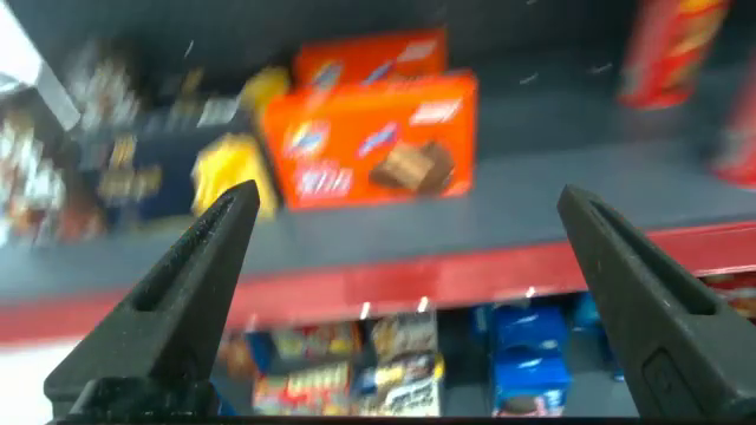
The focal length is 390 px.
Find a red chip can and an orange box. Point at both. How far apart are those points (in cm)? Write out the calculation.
Red chip can: pixel (678, 24), depth ≈ 40.3 cm
Orange box: pixel (371, 143), depth ≈ 32.6 cm
Difference in the image plane ≈ 35.3 cm
Depth difference = 40.3 - 32.6 = 7.7 cm
Total distance = √(difference in the image plane² + depth difference²) = √(35.3² + 7.7²) = 36.1 cm
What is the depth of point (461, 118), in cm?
31.5
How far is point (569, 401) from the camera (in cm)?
60.1
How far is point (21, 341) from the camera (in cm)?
32.6
